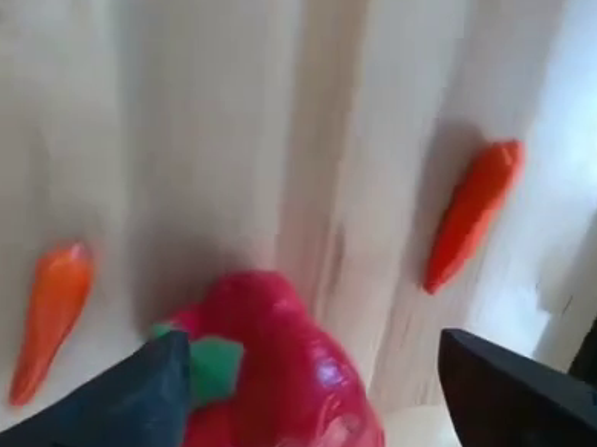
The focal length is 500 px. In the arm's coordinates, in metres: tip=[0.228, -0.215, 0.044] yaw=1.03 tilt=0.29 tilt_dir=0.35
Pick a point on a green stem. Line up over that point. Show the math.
Green stem: pixel (215, 360)
Going straight down, the gripper lands at: (310, 318)
Offset right in the image ≈ -0.023 m
Offset up in the image ≈ -0.012 m
Image right, in the arm's axes = (cos(yaw), sin(yaw)) = (cos(1.03), sin(1.03)) = (0.515, 0.857)
Image up, in the arm's axes = (-sin(yaw), cos(yaw)) = (-0.857, 0.515)
Move = offset right · image right + offset up · image up = -0.023 · (0.515, 0.857) + (-0.012) · (-0.857, 0.515) = (-0.002, -0.026) m
Goal = tip + move = (0.228, -0.215) + (-0.002, -0.026) = (0.226, -0.241) m
Distance to move = √((-0.002)² + (-0.026)²) = 0.026 m
Already lined up (within 0.02 m)? 0.026 ≥ 0.02, so no
